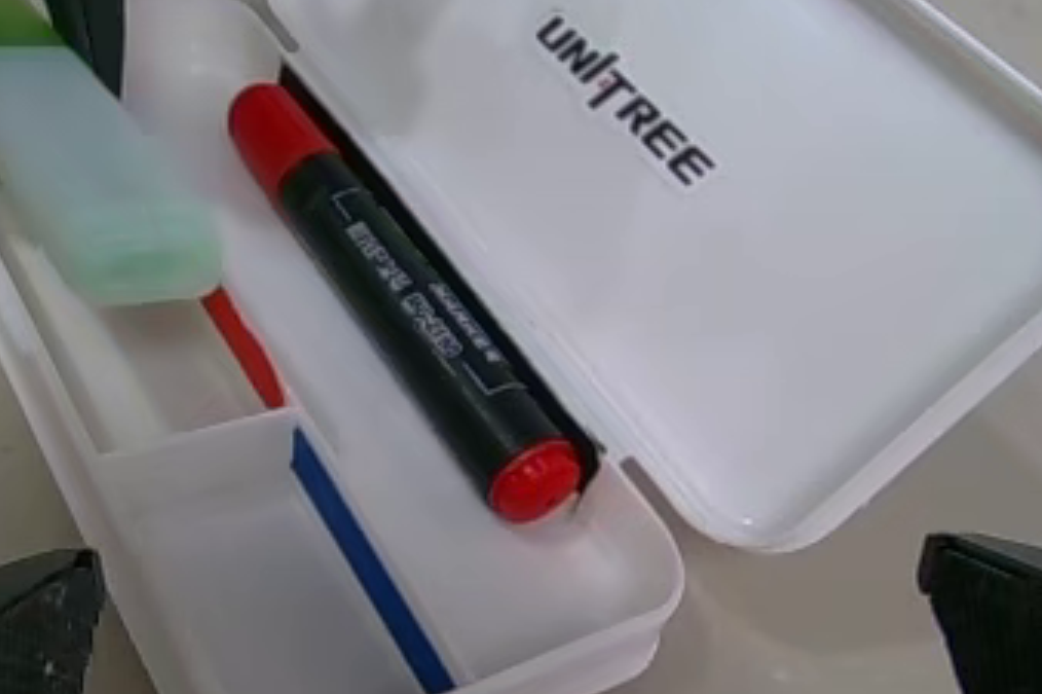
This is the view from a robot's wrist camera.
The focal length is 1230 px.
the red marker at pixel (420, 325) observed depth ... 23.8 cm
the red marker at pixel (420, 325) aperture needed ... 1.8 cm
